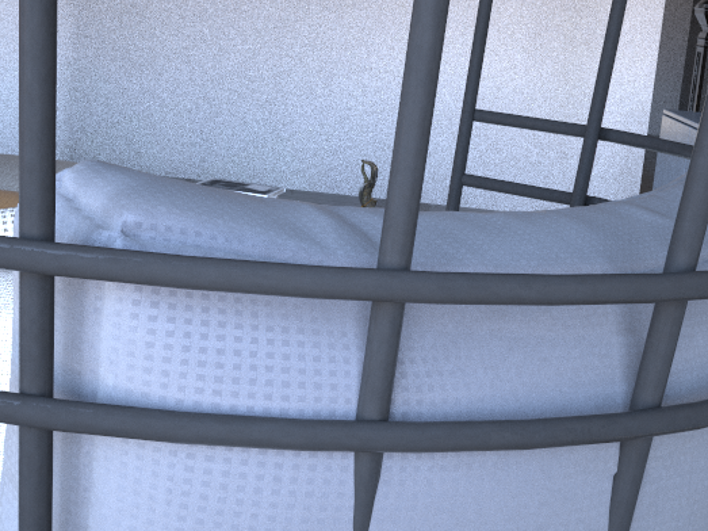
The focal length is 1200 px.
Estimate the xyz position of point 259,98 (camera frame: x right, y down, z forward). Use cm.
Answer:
(-55, -98, 698)

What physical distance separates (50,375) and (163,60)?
22.1 ft

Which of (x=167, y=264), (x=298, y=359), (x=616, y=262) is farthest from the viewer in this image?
(x=616, y=262)

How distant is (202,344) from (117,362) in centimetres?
3

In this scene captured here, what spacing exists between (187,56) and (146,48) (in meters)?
0.24

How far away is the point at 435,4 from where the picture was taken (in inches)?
14.9

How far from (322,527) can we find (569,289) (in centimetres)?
12

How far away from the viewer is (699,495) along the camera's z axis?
20.9 inches

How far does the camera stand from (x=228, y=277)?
1.30 feet

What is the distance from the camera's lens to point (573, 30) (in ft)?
22.4

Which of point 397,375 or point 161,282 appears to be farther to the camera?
point 397,375

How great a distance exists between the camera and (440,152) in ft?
23.0

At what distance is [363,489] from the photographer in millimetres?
441

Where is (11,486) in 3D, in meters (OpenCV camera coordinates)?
(-0.14, 0.09, 0.50)

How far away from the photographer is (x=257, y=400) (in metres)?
0.43

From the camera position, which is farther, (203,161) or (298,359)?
(203,161)

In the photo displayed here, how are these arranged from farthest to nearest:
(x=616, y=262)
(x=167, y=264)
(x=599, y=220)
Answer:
(x=599, y=220), (x=616, y=262), (x=167, y=264)

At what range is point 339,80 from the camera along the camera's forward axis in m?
6.94

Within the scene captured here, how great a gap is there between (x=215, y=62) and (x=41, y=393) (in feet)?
21.9

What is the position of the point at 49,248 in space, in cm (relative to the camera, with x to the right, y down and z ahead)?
(-10, -1, 40)

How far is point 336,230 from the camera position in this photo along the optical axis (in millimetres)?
468

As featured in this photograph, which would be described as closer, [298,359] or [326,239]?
[298,359]

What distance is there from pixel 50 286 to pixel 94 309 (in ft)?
0.07
